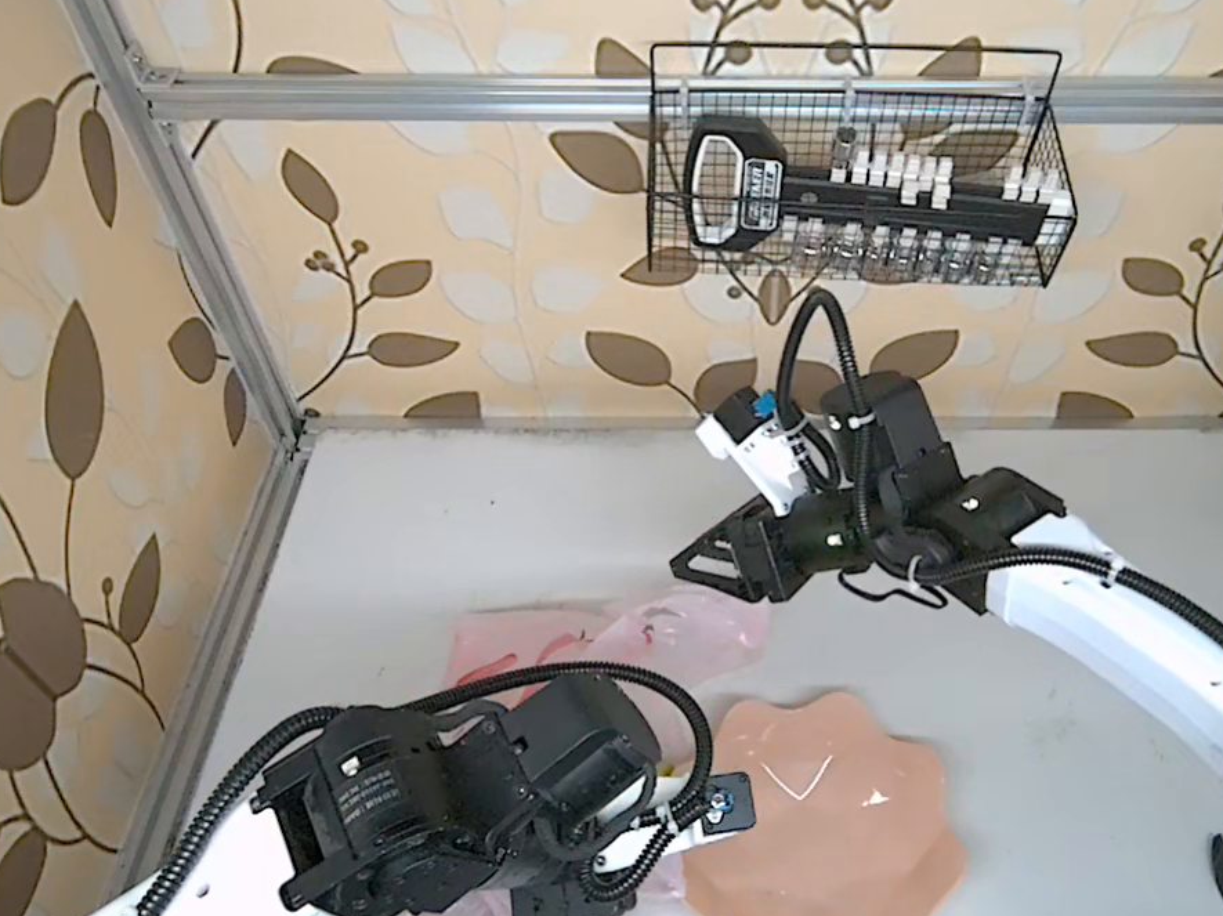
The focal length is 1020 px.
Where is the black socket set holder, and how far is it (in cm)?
(742, 191), 85.7 cm
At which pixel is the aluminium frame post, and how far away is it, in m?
(188, 184), 1.006 m
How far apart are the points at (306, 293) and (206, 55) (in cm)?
26.2
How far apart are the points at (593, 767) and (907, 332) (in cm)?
81.9
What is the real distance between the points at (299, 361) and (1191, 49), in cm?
98.9
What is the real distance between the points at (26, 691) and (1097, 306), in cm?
109.8
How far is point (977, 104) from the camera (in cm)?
91.7
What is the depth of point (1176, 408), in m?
1.245
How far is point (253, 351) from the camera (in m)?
1.163
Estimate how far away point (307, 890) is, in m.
0.405
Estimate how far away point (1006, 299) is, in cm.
113.4
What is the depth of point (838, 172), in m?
0.836
